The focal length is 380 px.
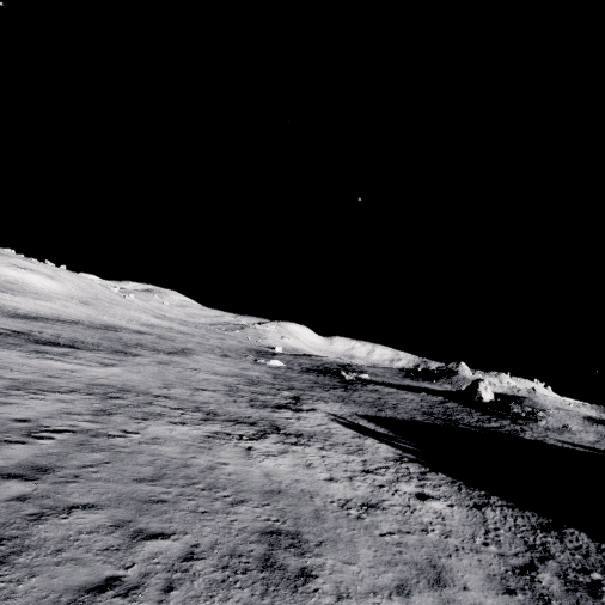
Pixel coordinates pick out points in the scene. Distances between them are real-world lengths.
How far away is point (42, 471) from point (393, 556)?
12.0 meters

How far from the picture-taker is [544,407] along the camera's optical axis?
55.8 metres

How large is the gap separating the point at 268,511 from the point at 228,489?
5.91ft

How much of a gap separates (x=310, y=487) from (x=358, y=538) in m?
3.86

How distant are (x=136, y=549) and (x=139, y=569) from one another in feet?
2.51

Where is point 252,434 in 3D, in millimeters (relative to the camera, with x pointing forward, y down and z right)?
(22814, 8100, -3085)

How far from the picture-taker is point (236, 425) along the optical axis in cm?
2387

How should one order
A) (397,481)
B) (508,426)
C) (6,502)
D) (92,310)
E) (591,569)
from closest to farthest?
(6,502), (591,569), (397,481), (508,426), (92,310)

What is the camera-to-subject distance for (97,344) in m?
40.0

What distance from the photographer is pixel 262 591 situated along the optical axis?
367 inches

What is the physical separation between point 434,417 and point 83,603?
42.2 metres

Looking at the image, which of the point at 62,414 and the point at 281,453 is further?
the point at 281,453

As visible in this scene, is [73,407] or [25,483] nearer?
[25,483]

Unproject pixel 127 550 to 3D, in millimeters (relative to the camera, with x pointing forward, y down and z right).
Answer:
(9189, 6311, -4447)

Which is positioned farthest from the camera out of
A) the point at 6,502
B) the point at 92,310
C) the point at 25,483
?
the point at 92,310

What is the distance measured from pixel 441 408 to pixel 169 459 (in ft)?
144

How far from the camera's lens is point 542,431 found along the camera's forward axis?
4590 centimetres

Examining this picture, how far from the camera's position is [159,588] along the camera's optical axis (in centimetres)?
829

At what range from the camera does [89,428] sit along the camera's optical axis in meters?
16.2

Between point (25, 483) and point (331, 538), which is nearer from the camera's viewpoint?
point (25, 483)

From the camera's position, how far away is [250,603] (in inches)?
345

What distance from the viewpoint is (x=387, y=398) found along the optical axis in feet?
175

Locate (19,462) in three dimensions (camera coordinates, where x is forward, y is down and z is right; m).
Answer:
(11.71, 5.30, -9.32)
